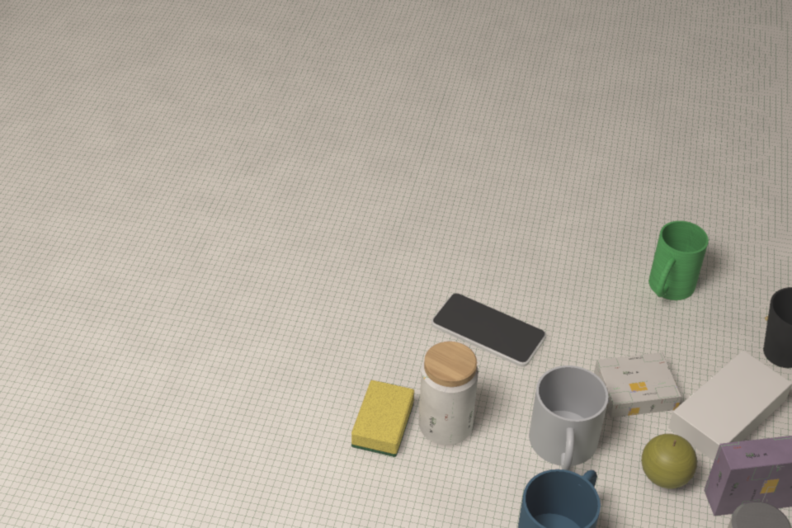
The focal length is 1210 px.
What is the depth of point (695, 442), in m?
1.549
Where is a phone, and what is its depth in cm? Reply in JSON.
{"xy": [489, 329], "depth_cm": 168.1}
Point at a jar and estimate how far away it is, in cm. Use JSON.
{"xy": [448, 393], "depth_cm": 146.9}
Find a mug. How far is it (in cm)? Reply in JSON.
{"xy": [678, 260], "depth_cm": 168.6}
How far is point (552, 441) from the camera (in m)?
1.504
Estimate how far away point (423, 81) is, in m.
2.102
